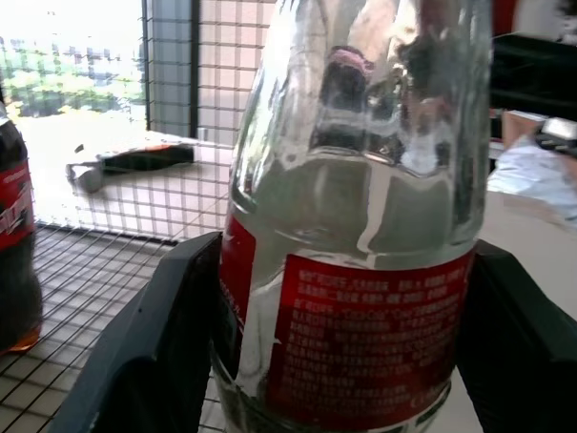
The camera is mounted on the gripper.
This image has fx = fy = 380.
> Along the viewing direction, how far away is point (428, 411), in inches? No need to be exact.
about 3 inches
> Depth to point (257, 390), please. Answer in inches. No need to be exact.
about 3 inches
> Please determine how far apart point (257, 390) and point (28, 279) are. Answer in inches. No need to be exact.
about 7 inches
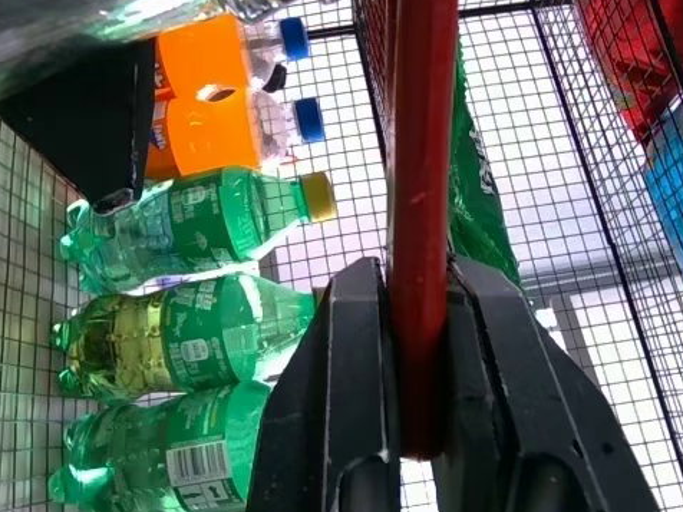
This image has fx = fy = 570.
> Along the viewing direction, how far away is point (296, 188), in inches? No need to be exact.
about 13 inches
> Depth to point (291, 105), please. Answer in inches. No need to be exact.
about 15 inches
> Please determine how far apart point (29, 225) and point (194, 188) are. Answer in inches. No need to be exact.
about 3 inches
